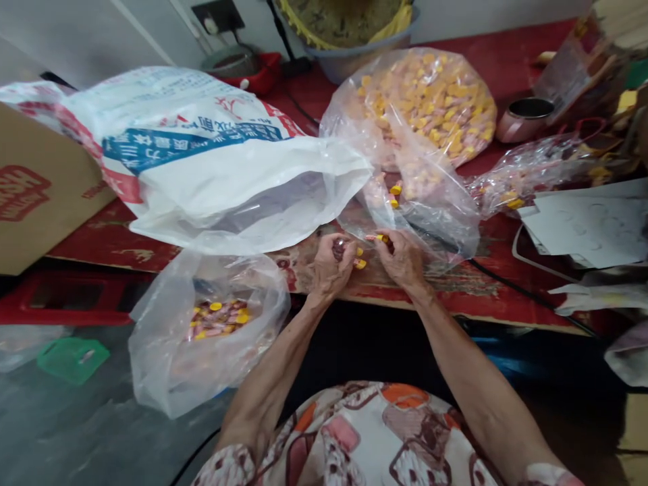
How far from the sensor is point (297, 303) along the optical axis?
430 millimetres

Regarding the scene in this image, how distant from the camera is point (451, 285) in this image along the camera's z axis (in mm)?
346

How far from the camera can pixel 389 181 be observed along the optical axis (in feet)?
1.616

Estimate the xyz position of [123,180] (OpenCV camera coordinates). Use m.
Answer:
(-0.352, -0.147, 0.409)

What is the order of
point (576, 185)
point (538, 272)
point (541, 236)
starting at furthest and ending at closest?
point (576, 185), point (538, 272), point (541, 236)

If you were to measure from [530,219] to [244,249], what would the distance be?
495 millimetres

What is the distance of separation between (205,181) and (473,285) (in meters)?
0.512

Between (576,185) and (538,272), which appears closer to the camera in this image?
(538,272)

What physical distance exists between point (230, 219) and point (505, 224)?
0.580m

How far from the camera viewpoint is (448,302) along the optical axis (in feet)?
1.102

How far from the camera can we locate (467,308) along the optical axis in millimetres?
321

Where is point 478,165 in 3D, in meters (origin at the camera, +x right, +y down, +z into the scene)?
(0.347, -0.231, 0.443)

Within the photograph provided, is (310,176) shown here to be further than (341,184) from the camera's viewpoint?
Yes

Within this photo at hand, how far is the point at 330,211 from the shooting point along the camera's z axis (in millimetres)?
457

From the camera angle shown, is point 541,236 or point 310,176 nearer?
point 541,236

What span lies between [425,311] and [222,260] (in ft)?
1.225

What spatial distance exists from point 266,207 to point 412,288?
0.411 m

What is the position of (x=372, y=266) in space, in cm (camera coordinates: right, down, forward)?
(9.6, 6.1, 40.2)

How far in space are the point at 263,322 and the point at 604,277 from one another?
57.4cm

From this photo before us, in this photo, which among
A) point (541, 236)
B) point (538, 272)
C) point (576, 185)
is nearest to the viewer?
point (541, 236)

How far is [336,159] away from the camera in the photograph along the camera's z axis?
409 millimetres

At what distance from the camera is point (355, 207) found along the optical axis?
46.6 cm

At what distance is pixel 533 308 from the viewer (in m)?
0.298
